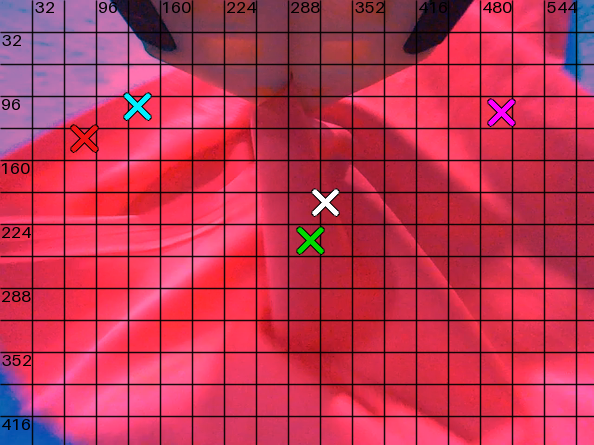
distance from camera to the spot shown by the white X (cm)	15
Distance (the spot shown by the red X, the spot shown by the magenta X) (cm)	22
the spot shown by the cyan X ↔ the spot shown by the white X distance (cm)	13
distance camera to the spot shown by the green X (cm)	15
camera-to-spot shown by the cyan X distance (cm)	20
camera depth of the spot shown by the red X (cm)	20
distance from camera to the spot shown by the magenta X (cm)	17
